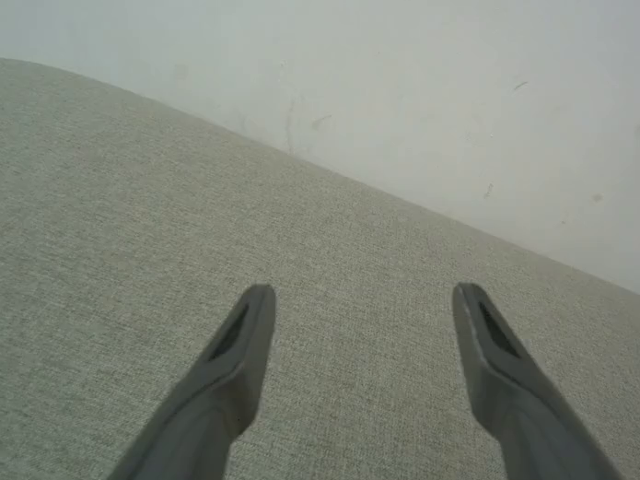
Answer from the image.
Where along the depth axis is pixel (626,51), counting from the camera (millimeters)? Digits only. 433
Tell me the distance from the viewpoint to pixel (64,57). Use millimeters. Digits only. 608
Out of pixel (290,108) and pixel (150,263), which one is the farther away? pixel (290,108)
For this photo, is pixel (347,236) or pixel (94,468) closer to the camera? pixel (94,468)
